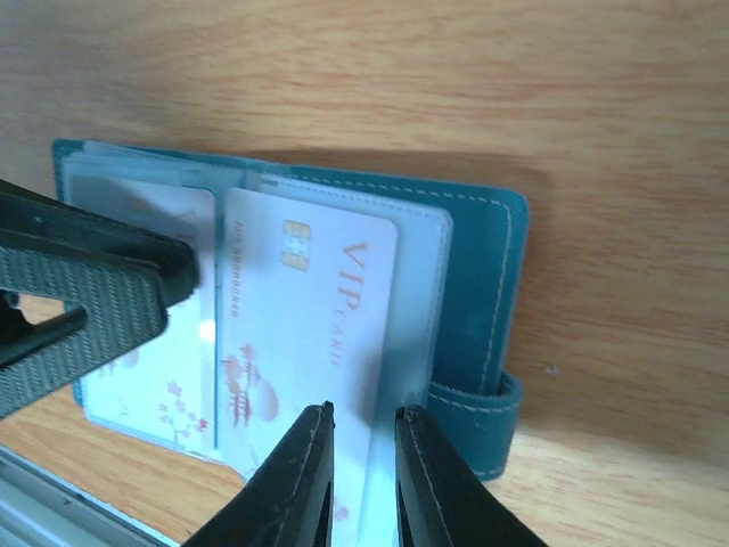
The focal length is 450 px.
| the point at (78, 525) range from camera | 22.8 cm |
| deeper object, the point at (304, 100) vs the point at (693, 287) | the point at (304, 100) |
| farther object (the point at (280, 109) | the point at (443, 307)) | the point at (280, 109) |
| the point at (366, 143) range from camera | 11.2 cm |
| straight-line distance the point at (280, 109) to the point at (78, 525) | 24.0 cm |
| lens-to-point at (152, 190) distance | 12.9 cm |
